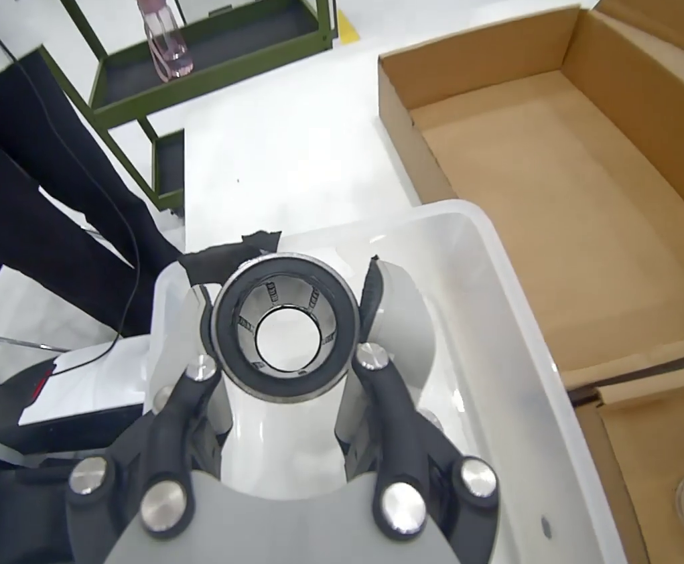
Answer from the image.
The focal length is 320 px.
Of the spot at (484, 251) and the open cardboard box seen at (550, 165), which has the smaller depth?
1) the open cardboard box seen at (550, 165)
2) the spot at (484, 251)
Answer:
2)
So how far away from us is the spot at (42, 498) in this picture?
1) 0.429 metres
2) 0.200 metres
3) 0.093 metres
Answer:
1)
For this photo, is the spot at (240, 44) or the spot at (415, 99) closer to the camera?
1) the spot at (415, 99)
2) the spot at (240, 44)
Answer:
1)
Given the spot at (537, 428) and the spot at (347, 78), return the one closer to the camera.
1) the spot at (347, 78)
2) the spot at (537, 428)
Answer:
2)
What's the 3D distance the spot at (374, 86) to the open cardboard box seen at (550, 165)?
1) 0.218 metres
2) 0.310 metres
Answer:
1)
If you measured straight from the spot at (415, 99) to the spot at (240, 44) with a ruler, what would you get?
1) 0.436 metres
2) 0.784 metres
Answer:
2)
